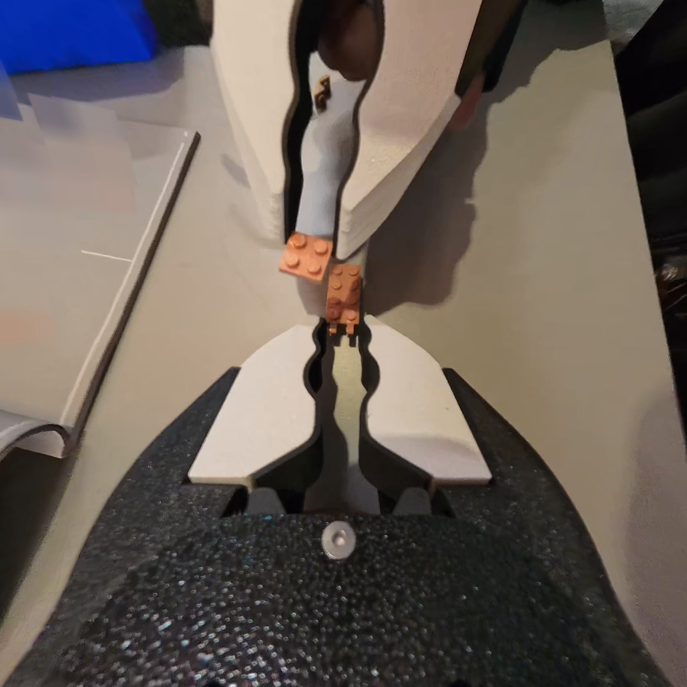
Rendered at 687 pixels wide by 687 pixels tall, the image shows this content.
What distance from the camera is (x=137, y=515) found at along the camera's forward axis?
0.056 metres

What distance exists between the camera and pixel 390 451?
68mm

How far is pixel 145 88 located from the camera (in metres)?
0.195

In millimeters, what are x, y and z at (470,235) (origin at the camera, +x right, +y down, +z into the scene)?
(72, -61, 163)

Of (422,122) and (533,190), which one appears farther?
(533,190)

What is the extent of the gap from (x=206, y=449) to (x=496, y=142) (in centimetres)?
22.3

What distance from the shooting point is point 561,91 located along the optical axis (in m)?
0.184

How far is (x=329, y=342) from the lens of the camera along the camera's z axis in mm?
151

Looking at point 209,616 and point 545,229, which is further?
point 545,229

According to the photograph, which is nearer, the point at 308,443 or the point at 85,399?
the point at 308,443

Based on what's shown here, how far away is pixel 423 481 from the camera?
0.206 ft

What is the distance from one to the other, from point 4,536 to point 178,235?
168 millimetres

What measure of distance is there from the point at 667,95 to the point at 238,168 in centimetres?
25.2

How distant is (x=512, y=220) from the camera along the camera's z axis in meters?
0.165

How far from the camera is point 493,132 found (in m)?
0.179

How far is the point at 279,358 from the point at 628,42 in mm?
308

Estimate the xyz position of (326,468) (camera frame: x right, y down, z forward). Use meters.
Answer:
(-0.008, 0.060, 0.137)
